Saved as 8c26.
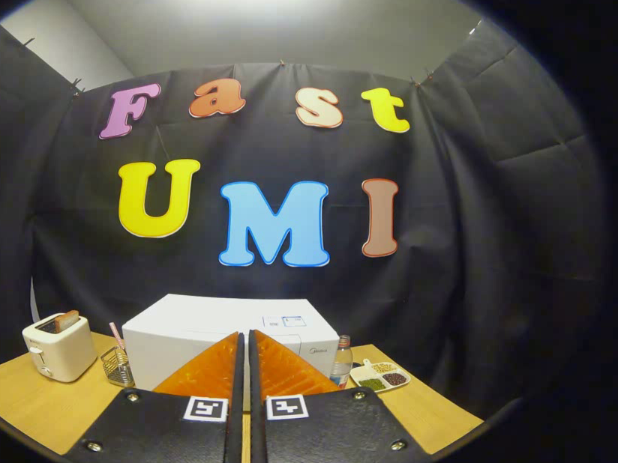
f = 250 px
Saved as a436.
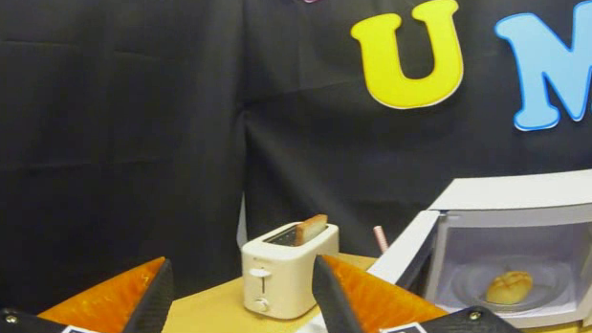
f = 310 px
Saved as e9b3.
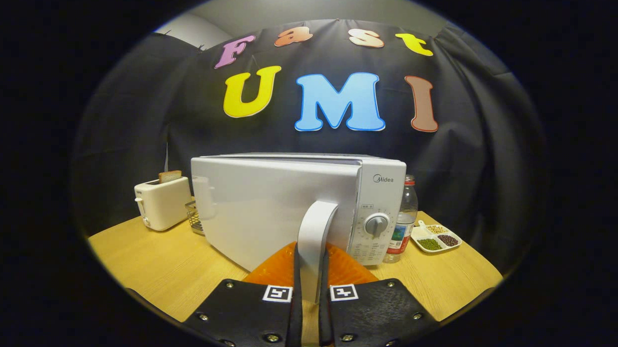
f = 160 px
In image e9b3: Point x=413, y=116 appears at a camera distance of 50.5cm.
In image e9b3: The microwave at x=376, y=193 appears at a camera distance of 22.8cm.
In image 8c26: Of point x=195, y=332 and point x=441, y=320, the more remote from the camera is point x=441, y=320.
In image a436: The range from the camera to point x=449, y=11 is 61.9cm.
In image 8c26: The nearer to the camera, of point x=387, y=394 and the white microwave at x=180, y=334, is the white microwave at x=180, y=334.
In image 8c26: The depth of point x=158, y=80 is 73.6cm.
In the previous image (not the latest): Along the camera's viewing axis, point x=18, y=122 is 53.3cm out.
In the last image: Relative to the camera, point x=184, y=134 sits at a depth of 70.4cm.
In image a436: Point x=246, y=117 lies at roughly 106.3cm from the camera.
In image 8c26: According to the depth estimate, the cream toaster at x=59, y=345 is 26.0cm from the camera.
